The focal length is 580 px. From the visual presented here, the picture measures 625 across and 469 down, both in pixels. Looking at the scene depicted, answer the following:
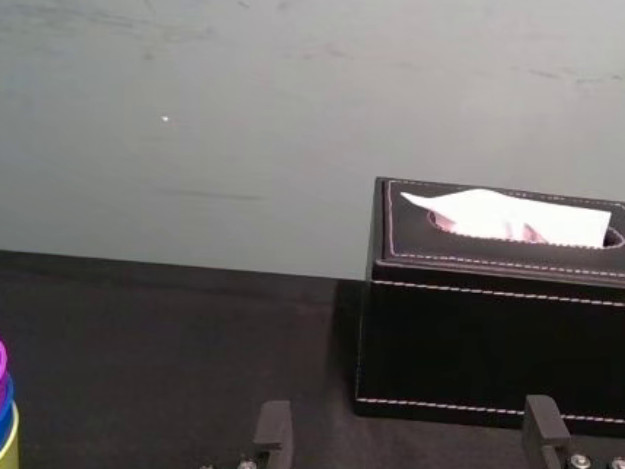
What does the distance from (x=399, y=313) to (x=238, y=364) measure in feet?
0.381

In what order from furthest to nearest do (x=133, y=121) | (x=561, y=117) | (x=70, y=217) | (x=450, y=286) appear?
1. (x=70, y=217)
2. (x=133, y=121)
3. (x=561, y=117)
4. (x=450, y=286)

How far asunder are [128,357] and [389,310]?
16.5 cm

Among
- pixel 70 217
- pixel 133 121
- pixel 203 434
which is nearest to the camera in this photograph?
pixel 203 434

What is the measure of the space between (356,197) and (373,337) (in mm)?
410

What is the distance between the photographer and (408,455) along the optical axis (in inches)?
11.40

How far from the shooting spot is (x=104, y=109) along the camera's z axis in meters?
0.679

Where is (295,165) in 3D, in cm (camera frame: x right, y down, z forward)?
(-1.9, -8.1, 67.9)

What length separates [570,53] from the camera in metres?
0.589

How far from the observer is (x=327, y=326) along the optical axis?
1.274ft

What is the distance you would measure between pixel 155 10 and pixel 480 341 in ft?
1.691

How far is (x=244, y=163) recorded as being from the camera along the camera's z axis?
68.6cm

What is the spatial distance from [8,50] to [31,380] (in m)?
0.474

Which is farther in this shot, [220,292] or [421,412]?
[220,292]

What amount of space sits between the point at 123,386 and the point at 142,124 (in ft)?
1.382

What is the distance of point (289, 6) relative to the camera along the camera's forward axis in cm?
60.7

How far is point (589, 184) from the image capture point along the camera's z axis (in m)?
0.645

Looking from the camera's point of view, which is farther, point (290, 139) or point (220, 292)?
point (290, 139)

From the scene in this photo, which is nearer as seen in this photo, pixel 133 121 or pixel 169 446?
pixel 169 446

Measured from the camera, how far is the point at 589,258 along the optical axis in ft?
0.950

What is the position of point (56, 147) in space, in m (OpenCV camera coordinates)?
(-0.299, -0.102, 0.705)

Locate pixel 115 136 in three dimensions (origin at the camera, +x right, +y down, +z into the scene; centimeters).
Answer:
(-22.6, -11.4, 69.1)

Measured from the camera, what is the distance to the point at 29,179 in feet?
2.381
